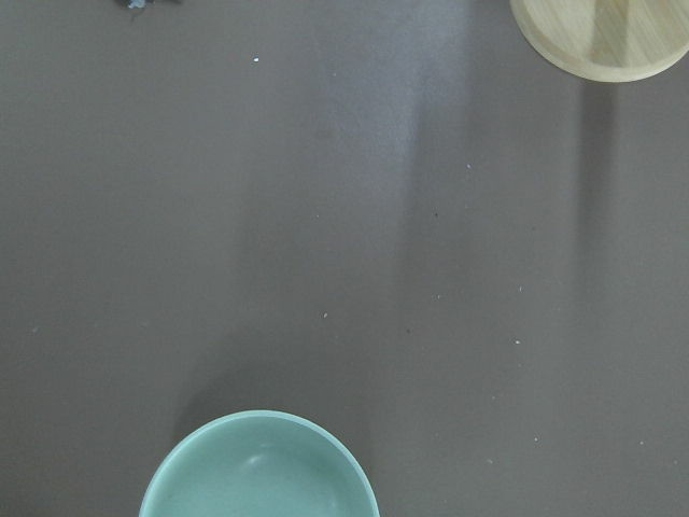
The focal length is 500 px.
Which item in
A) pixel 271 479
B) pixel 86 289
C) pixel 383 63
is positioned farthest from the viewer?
pixel 383 63

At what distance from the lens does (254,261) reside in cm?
35.6

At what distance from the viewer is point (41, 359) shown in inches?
13.62

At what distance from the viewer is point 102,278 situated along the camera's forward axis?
1.166 feet

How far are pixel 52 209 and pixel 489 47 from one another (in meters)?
0.349

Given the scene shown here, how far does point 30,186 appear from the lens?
36.8 cm

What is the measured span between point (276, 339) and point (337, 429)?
7.3 cm

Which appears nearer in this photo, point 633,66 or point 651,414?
point 651,414

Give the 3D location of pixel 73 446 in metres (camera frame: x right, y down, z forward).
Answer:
(-0.184, 0.128, 0.335)

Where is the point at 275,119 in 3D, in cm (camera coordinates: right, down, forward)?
(-5.3, -10.4, 37.5)

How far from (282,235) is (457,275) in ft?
0.418

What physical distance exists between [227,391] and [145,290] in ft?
0.304

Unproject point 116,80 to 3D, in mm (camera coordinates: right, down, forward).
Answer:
(-176, -136, 382)

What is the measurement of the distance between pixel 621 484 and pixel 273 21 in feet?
1.358

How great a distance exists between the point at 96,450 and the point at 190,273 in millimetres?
134

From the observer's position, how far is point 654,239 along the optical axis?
13.87 inches

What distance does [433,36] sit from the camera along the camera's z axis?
384 millimetres

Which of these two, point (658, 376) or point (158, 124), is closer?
point (658, 376)

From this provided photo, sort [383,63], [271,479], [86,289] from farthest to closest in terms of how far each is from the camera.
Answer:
[383,63] > [86,289] > [271,479]

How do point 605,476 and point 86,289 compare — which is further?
point 86,289

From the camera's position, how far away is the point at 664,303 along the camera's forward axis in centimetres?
34.4

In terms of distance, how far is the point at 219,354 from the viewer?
34.5 cm

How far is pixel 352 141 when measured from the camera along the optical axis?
14.58 inches
